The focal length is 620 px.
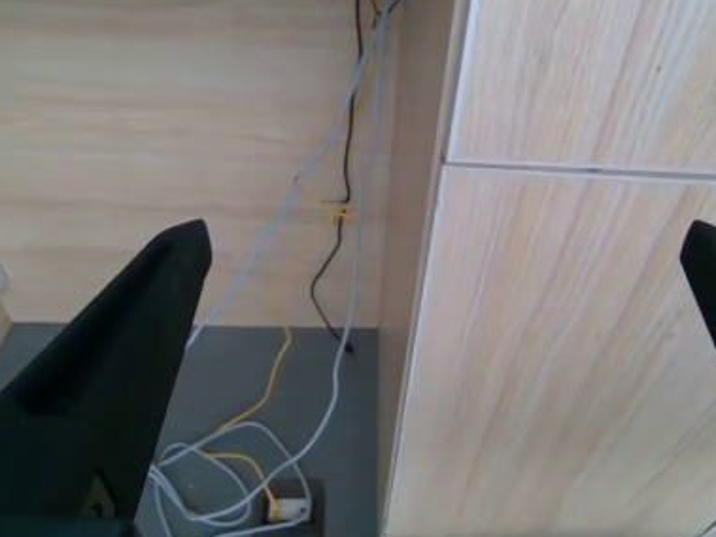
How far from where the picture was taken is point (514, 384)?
560 mm

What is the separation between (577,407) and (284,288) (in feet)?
2.256

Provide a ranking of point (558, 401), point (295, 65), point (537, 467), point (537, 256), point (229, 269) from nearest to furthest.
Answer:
point (537, 256)
point (558, 401)
point (537, 467)
point (295, 65)
point (229, 269)

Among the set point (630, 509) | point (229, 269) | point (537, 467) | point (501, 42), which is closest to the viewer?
point (501, 42)

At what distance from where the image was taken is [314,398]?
3.801 feet

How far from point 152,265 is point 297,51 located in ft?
2.581

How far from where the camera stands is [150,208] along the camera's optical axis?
1057 millimetres

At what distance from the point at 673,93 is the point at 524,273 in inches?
6.28

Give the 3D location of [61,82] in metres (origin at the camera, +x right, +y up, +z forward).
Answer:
(-0.401, 0.252, 0.905)

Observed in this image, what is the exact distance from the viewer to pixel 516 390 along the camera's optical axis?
0.568 meters

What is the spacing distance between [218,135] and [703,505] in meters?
0.814

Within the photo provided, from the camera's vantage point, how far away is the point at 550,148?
0.374 m

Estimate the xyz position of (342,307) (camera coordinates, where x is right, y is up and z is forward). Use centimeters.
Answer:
(-2.4, -7.9, 120.9)

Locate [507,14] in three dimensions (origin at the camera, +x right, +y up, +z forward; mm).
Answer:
(75, 126, 314)

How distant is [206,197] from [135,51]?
248 millimetres

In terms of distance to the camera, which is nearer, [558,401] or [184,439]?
[558,401]

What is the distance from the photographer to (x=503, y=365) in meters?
0.539

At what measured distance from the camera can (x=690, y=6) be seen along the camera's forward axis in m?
0.308

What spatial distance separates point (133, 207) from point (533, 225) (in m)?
0.798

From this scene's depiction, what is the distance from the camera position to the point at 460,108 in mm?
356

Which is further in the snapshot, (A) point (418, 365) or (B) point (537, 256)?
(A) point (418, 365)

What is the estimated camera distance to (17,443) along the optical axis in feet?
0.266

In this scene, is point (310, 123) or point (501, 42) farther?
point (310, 123)
